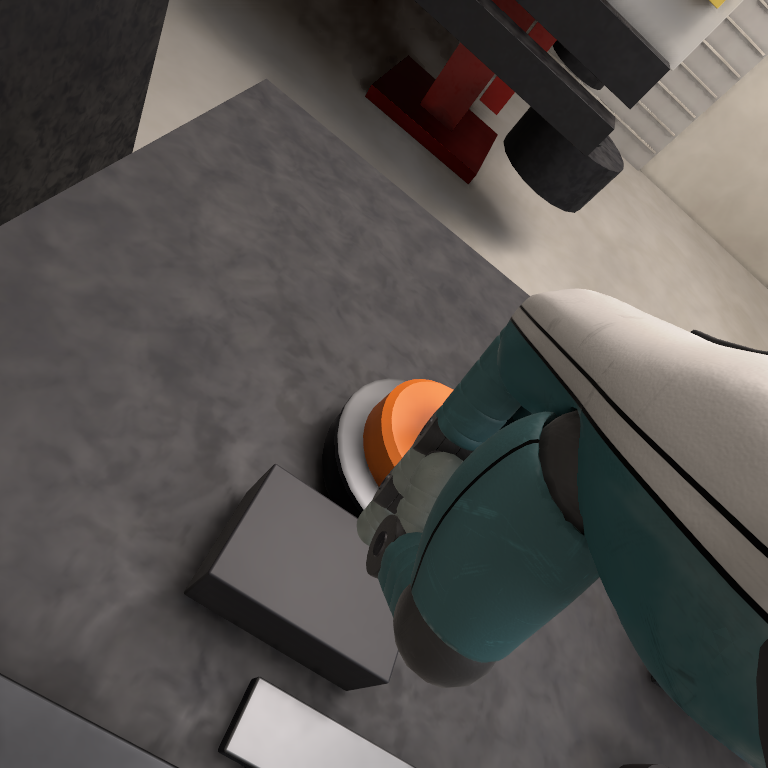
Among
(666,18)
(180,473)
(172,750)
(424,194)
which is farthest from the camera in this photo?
(424,194)

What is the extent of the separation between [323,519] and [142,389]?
0.179 metres

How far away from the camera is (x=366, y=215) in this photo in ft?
2.316

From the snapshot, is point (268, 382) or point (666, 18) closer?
point (268, 382)

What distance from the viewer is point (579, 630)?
0.544m

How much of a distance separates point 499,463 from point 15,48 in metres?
1.136

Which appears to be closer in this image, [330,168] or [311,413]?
[311,413]

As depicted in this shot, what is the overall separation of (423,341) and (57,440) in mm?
391

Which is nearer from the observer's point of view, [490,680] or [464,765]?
[464,765]

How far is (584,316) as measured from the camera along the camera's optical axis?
106mm

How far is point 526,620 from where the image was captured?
93 mm

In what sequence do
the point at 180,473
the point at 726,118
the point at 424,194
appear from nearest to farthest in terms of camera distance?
1. the point at 180,473
2. the point at 424,194
3. the point at 726,118

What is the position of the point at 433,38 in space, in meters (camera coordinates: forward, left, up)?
(3.628, -0.333, 2.324)

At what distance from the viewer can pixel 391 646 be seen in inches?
14.41

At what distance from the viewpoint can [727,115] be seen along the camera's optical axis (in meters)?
4.250

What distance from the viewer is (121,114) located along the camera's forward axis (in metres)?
1.267

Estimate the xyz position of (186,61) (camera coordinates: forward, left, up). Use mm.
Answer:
(2075, 760, 1241)

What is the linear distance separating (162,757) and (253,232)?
46.4 centimetres

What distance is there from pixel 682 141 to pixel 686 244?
2.910 feet

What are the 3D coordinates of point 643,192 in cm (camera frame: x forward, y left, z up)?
(444.1, -213.6, 157.7)

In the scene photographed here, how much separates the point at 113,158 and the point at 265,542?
1.359m

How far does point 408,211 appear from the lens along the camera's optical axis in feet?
2.510

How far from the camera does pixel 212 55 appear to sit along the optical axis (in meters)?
2.185
